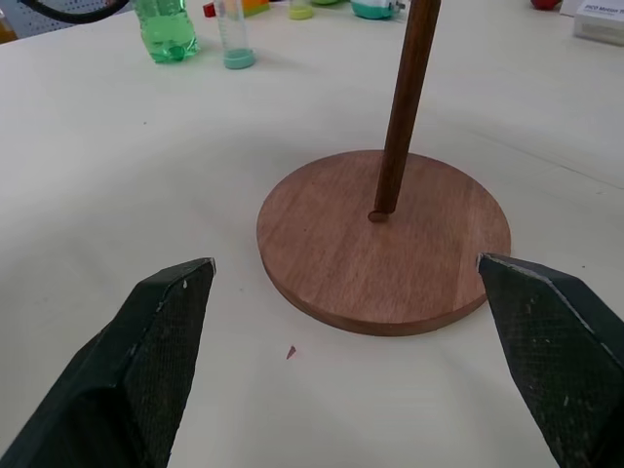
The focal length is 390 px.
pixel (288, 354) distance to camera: 7 inches
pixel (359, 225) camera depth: 9 inches
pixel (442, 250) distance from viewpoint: 8 inches
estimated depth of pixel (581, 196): 9 inches
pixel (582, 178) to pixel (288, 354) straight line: 9 inches
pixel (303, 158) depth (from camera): 11 inches
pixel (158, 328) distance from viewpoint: 3 inches
